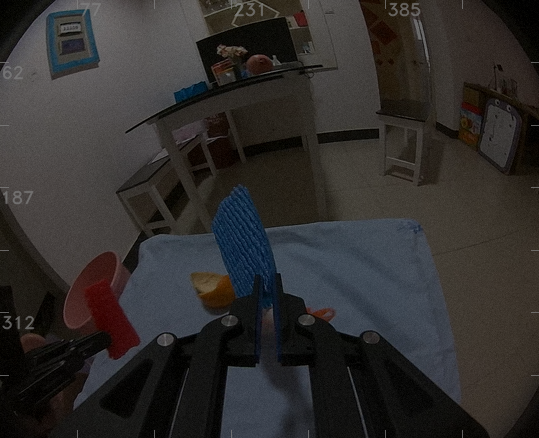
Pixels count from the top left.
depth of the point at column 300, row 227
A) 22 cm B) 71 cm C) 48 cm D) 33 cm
D
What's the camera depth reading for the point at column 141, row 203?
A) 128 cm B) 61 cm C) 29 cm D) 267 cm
A
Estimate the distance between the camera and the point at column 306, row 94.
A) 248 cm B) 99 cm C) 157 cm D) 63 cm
D
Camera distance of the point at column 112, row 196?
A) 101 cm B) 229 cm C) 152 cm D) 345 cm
A
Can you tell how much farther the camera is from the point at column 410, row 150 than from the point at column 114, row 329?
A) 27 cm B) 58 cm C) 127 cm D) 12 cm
C
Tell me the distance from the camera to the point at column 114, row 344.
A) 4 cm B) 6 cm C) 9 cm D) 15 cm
D
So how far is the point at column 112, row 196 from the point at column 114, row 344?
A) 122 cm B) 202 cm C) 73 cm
A
